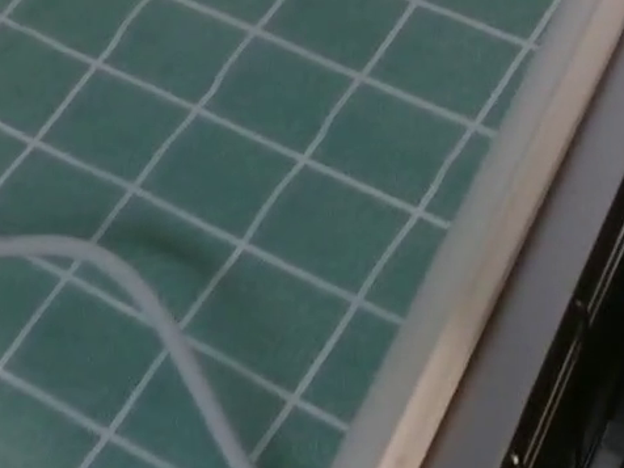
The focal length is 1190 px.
[INFO] the surface at (363, 106) camera range: 17.7 inches
[INFO] d(the surface at (363, 106), the surface at (16, 375)): 6.3 inches
[INFO] the surface at (207, 265) distance to camera: 16.7 inches
[INFO] deeper object, the surface at (104, 437) vs the surface at (445, 342): the surface at (104, 437)
[INFO] depth to the surface at (16, 375): 16.4 inches
[INFO] the surface at (78, 253) distance from lens: 17.2 inches
[INFO] distance camera to the surface at (155, 396): 15.8 inches
